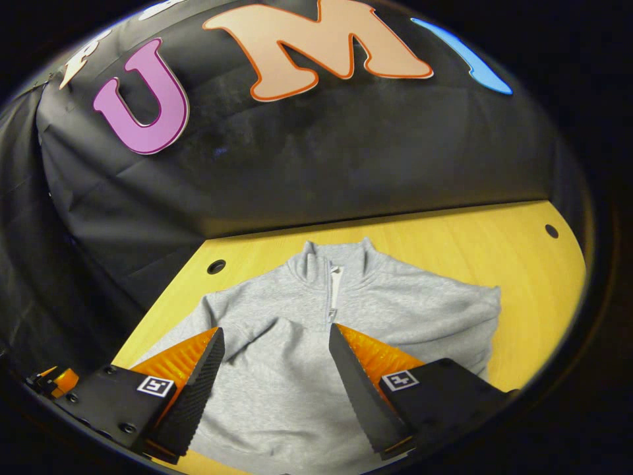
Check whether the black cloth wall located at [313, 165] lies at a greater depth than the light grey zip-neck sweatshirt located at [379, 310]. yes
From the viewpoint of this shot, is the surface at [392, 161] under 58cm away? yes
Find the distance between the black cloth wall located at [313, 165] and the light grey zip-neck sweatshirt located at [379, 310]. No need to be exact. Around 32cm, point to point.
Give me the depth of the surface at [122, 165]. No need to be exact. Depth: 32cm.
